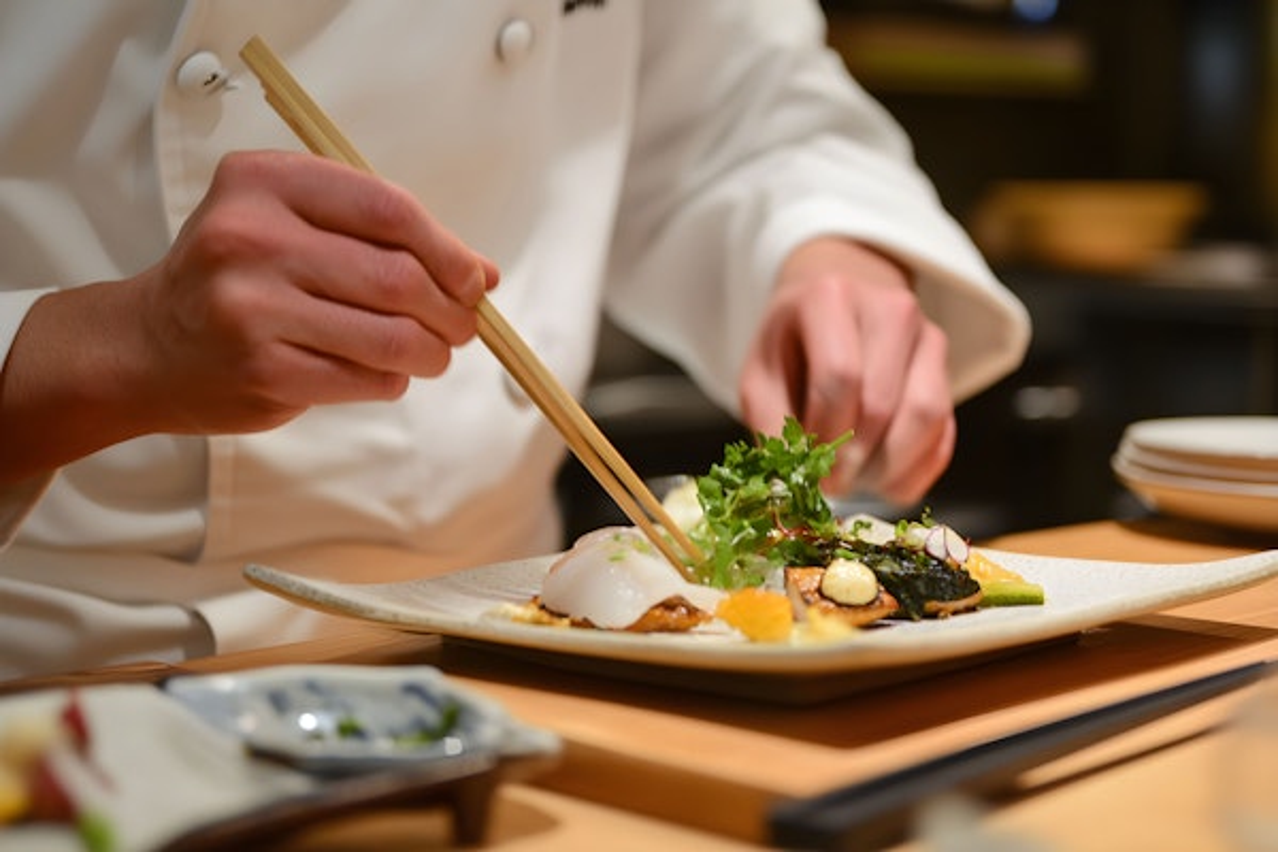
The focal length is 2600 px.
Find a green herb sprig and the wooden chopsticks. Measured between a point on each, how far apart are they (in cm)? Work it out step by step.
Green herb sprig: pixel (765, 508), depth ≈ 89.5 cm
Wooden chopsticks: pixel (493, 331), depth ≈ 83.7 cm
Difference in the image plane ≈ 10.8 cm
Depth difference = 89.5 − 83.7 = 5.8 cm
Straight-line distance = √(difference in the image plane² + depth difference²) = √(10.8² + 5.8²) = 12.3 cm
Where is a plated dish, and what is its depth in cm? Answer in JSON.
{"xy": [356, 718], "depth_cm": 68.1}
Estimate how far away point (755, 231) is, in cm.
122.6
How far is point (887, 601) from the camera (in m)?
0.852
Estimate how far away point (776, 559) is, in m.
0.883
